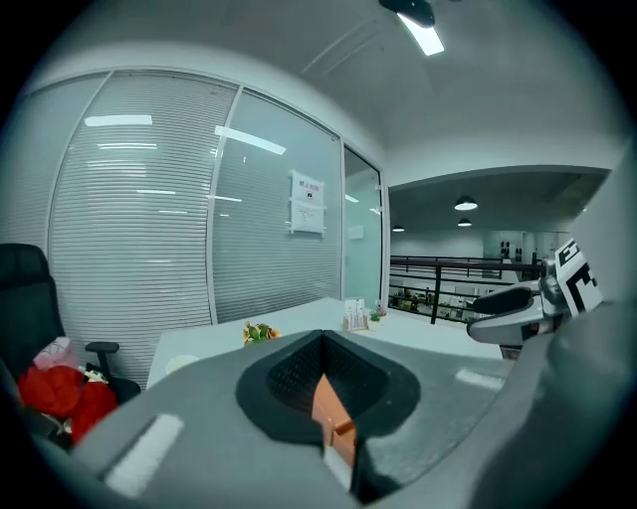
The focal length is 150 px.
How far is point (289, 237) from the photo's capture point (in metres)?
1.023

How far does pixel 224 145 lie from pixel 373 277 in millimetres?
1981

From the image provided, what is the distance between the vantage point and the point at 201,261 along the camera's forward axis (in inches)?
26.63

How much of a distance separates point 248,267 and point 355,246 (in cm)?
111.2

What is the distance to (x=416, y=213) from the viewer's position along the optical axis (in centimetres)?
454.7

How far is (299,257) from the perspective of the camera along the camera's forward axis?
42.60 inches

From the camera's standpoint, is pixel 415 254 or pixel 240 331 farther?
pixel 415 254

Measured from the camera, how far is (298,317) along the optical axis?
0.723 meters

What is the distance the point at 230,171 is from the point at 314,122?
3.057ft

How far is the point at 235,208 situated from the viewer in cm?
78.4

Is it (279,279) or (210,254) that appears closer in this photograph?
(210,254)

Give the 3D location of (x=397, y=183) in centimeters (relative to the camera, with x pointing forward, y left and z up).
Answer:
(187.8, -109.5, 106.0)

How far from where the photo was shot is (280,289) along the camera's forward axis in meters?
0.993

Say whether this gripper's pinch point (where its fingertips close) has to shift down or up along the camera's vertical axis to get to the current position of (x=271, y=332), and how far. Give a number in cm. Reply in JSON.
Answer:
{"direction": "down", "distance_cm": 14.5}

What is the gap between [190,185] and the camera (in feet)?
1.985

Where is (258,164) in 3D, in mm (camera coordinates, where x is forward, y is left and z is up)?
(844, 406, 607)

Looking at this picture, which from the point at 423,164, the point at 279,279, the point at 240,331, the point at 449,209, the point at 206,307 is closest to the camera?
the point at 240,331

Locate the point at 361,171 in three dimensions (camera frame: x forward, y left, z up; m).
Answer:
(1.647, -0.499, 1.050)

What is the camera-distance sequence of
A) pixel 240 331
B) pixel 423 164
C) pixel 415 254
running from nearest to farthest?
pixel 240 331 < pixel 423 164 < pixel 415 254

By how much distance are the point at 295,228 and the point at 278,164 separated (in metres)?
0.473

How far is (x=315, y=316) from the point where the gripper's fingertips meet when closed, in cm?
67.6

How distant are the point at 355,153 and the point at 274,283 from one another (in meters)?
1.665

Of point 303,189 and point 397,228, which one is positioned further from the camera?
point 397,228

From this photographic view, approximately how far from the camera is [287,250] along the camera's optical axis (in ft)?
3.340

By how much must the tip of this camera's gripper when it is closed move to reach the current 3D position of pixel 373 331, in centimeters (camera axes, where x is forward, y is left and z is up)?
(46.4, -21.4, -25.8)

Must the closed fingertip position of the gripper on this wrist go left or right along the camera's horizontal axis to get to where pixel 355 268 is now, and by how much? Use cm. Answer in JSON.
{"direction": "right", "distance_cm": 37.3}

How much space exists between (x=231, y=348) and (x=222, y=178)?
0.863m
